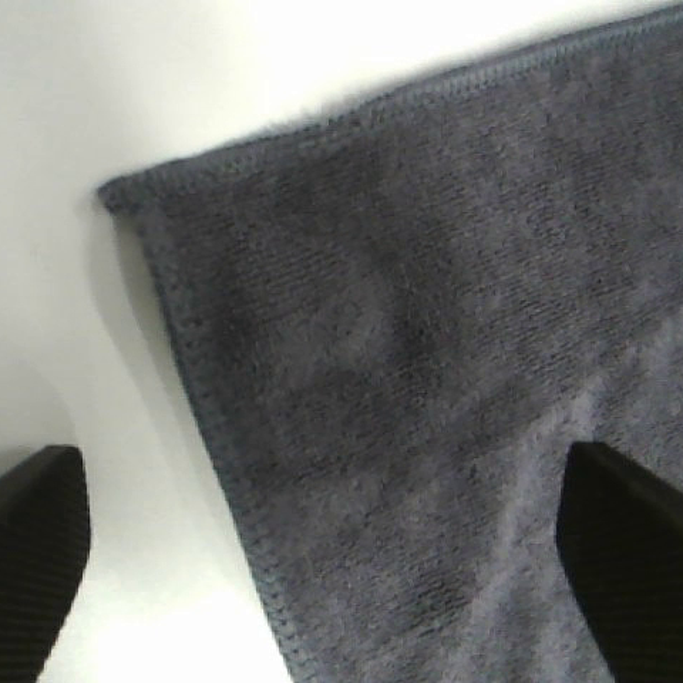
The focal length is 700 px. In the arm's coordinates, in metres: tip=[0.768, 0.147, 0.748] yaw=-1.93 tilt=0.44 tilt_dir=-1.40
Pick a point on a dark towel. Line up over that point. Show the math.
Dark towel: at (514, 259)
Spot straight below the gripper: (275, 448)
Offset right in the picture ≈ 0.057 m
Offset up in the picture ≈ 0.038 m
Picture right, in the arm's axes = (cos(yaw), sin(yaw)) = (cos(-1.93), sin(-1.93)) = (-0.352, -0.936)
Picture up, in the arm's axes = (-sin(yaw), cos(yaw)) = (0.936, -0.352)
Move = offset right × picture right + offset up × picture up = 0.057 × (-0.352, -0.936) + 0.038 × (0.936, -0.352) = (0.016, -0.067) m
Goal = tip + move = (0.768, 0.147) + (0.016, -0.067) = (0.784, 0.080) m
Length of the move = √(0.016² + (-0.067)²) = 0.069 m
Lined up before the move (within 0.02 m)? 0.069 ≥ 0.02, so no
